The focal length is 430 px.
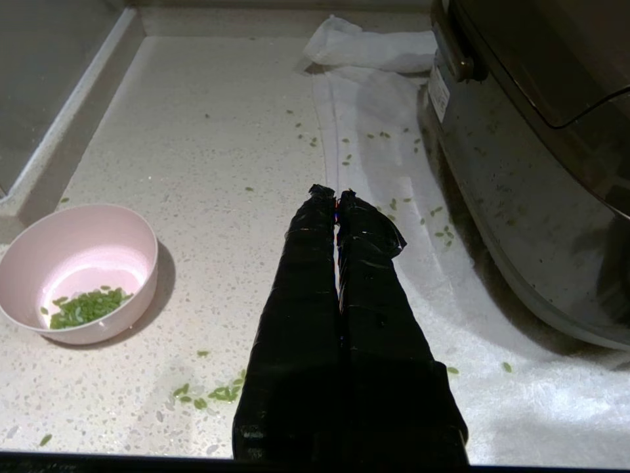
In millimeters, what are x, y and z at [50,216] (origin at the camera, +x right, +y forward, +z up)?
(-215, 336, 16)

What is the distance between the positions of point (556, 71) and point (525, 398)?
0.215 meters

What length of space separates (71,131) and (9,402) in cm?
27.3

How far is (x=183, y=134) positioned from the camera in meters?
0.485

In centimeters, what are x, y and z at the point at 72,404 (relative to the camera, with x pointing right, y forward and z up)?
(-17.1, 28.8, -11.8)

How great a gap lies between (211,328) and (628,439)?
0.978 ft

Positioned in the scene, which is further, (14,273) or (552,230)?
(14,273)

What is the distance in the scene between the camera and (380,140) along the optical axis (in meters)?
0.487

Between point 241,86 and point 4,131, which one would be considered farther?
point 241,86

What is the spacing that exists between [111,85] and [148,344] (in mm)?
363

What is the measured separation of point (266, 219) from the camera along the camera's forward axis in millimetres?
407

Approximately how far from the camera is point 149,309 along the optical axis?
0.338m

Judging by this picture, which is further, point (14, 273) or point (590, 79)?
point (14, 273)

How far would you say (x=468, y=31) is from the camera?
0.334m

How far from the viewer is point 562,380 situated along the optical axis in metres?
0.315

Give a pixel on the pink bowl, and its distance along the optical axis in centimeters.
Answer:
(77,273), 35.6 centimeters

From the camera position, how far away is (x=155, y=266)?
317 mm

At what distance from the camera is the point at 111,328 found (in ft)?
0.992
